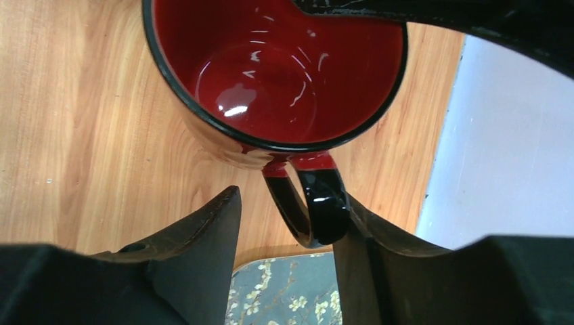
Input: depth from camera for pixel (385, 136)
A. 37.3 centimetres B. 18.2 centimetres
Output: A.
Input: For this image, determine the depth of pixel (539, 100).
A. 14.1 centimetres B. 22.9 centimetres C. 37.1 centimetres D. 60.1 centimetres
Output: C.
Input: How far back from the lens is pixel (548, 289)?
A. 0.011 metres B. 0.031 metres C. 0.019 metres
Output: B.
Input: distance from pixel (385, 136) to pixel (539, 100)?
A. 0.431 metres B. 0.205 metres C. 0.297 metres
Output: B.
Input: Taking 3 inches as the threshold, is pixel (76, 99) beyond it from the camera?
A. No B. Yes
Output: B.
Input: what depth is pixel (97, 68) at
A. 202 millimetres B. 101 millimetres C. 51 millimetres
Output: A.
